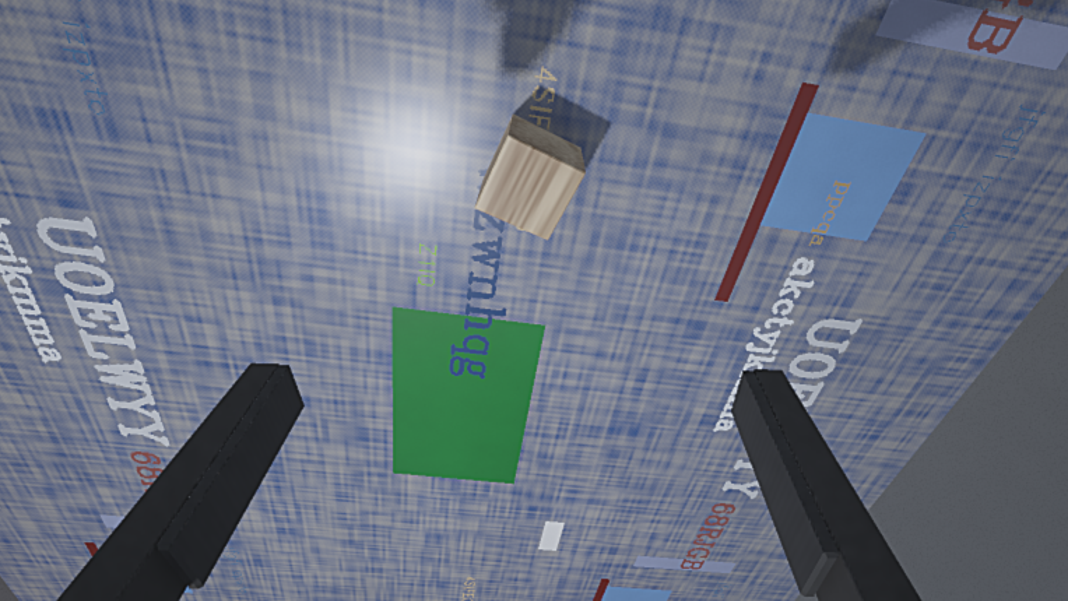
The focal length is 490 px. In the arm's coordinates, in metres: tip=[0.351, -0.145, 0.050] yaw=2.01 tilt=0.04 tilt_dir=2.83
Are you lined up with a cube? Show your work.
Cube: at (531, 178)
Where the gripper would land: (528, 202)
Gap right in the image ≈ 0.001 m
Gap up in the image ≈ 0.009 m
Image right, in the arm's axes = (cos(yaw), sin(yaw)) = (cos(2.01), sin(2.01)) = (-0.425, 0.905)
Image up, in the arm's axes = (-sin(yaw), cos(yaw)) = (-0.905, -0.425)
Move = gap right × image right + gap up × image up = 0.001 × (-0.425, 0.905) + 0.009 × (-0.905, -0.425) = (-0.009, -0.003) m
Goal = tip + move = (0.351, -0.145) + (-0.009, -0.003) = (0.342, -0.148) m
Length of the move = √((-0.009)² + (-0.003)²) = 0.009 m
Lined up (within 0.02 m)? 0.009 < 0.02, so yes
